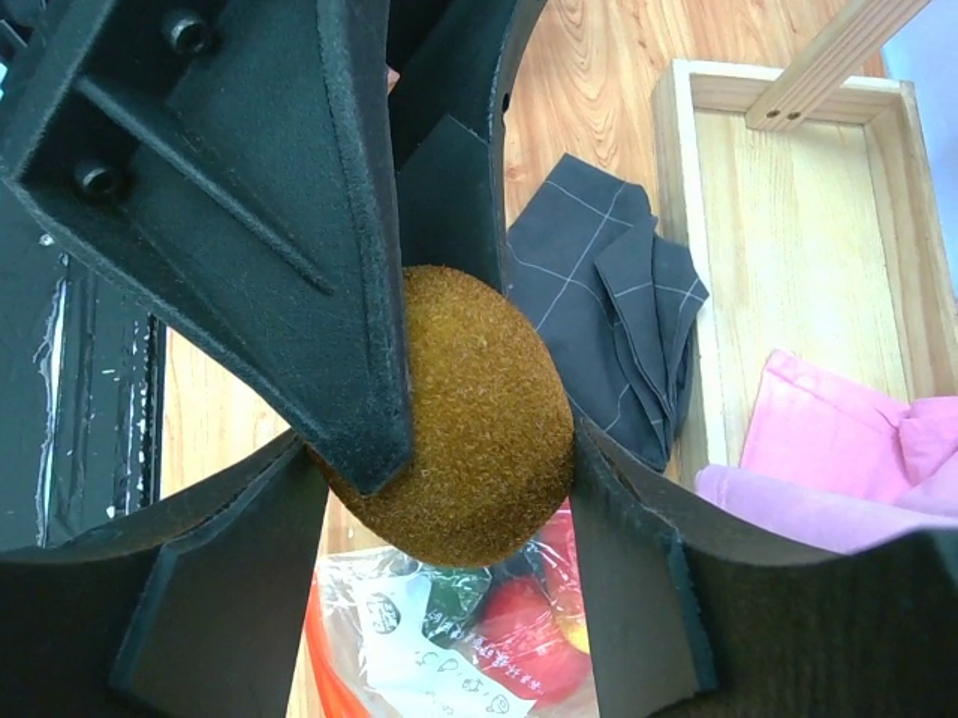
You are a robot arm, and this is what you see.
[request] Exercise: find the lateral displacement from the fingertips to the red fruit seen at [524, 651]. (in inches) Number only. Count right as positive.
[reply] 1.4
[request] lateral offset of the white label from the gripper fingers in inches? Number only. Count right as positive.
[reply] -0.8
[request] Lateral offset, tool tip to the cloth seen at [614, 295] in inches? Number only. Positive means right.
[reply] 4.5
